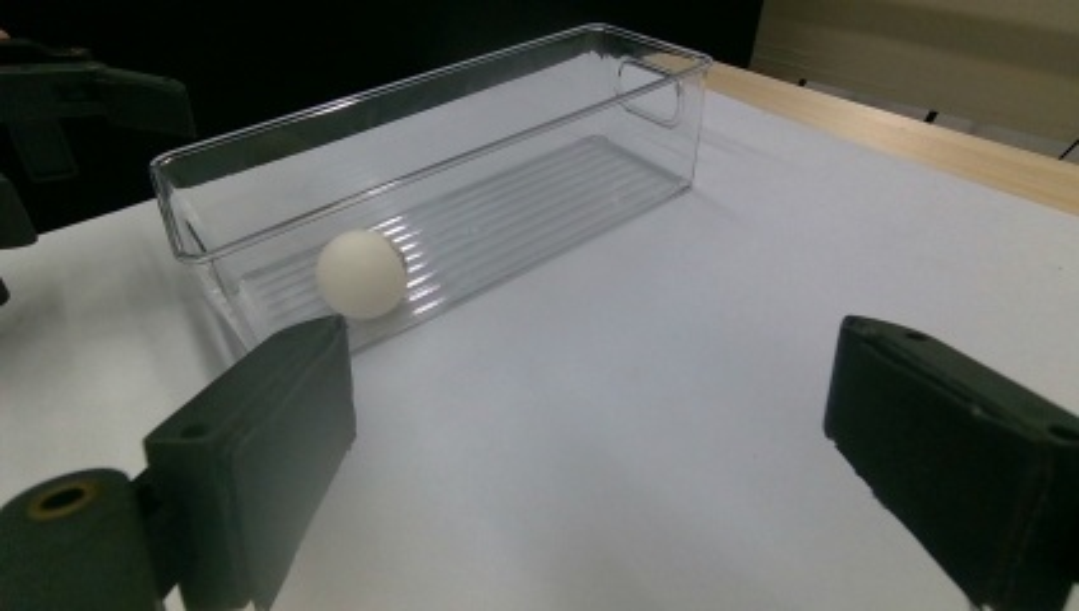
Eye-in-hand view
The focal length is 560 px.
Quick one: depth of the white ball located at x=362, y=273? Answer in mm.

229

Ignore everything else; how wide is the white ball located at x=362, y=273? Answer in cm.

4

